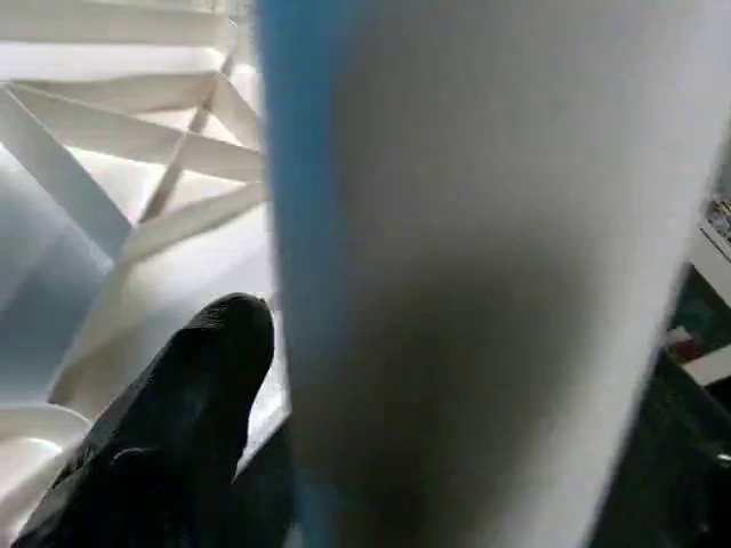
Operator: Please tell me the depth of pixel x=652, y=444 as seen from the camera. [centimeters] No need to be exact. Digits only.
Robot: 6
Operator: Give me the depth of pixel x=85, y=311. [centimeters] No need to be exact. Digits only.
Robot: 22
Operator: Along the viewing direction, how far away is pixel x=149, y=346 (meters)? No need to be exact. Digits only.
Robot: 0.22
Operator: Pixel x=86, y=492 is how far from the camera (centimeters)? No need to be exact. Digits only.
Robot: 5
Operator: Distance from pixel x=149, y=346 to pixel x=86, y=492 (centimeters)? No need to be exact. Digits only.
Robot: 18
